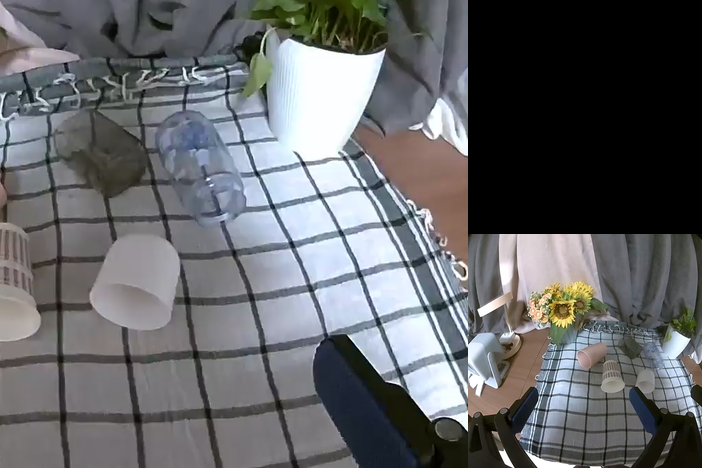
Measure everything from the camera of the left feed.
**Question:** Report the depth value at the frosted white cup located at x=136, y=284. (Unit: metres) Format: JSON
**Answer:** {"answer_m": 0.320}

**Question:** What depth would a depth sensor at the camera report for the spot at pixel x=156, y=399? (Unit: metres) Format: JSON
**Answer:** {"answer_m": 0.329}

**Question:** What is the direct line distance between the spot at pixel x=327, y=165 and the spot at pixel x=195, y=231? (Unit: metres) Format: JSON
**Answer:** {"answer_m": 0.196}

